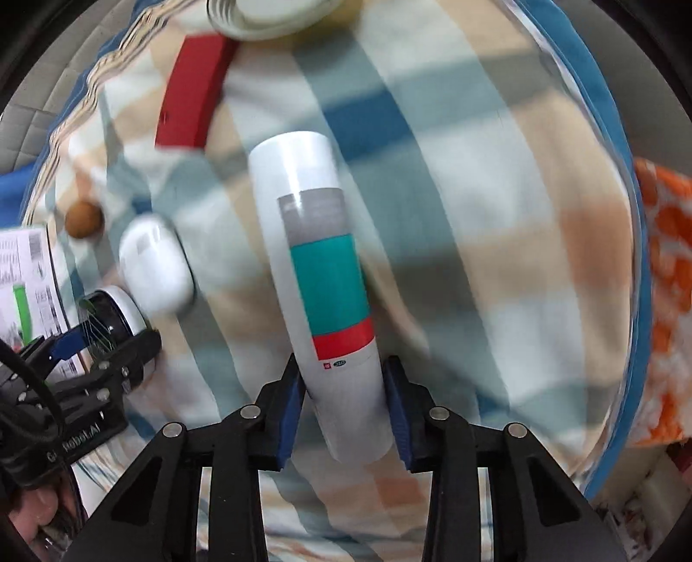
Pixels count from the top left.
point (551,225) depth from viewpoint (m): 0.073
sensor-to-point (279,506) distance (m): 0.156
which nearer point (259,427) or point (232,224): point (259,427)
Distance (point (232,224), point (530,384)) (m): 0.148
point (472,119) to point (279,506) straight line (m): 0.265
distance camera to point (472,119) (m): 0.073
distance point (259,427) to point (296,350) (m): 0.033
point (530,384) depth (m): 0.092
